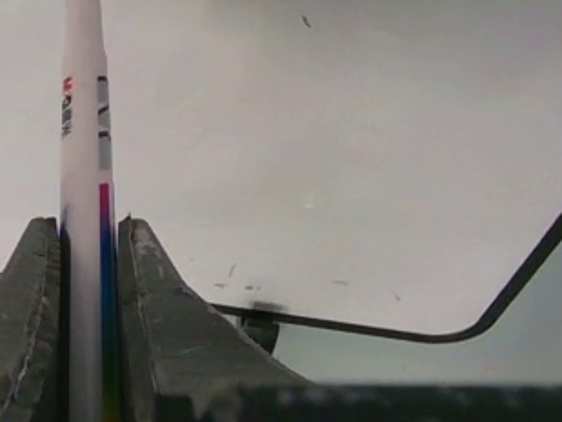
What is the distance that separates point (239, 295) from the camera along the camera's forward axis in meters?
0.309

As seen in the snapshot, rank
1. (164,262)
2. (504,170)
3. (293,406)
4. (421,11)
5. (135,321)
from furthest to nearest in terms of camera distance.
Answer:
(504,170) > (421,11) > (164,262) > (135,321) > (293,406)

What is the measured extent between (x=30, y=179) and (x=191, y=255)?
67mm

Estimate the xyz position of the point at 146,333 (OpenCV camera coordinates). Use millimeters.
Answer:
(-16, 14, 90)

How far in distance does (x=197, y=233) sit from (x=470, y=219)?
8.9 centimetres

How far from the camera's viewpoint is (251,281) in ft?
0.988

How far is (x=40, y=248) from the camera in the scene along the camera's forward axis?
0.384ft

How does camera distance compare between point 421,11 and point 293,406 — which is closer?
point 293,406

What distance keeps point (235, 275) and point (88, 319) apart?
189 mm

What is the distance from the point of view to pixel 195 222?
27.4 cm

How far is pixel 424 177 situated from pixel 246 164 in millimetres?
53

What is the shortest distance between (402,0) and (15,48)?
0.341ft

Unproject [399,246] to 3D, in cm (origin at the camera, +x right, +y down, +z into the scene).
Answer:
(3.7, 1.1, 28.0)

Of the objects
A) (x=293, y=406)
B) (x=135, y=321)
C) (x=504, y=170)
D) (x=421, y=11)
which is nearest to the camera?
(x=293, y=406)

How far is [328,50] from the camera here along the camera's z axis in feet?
0.695

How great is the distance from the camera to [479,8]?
202mm

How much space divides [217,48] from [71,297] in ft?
0.372

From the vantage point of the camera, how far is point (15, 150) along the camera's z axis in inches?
9.63

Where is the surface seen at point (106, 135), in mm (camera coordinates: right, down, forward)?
(-33, -14, 146)

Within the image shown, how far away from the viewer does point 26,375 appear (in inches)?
2.98

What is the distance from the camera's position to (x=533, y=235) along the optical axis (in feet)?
0.898

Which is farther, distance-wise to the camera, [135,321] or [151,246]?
[151,246]

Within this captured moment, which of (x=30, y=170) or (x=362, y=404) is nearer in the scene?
(x=362, y=404)
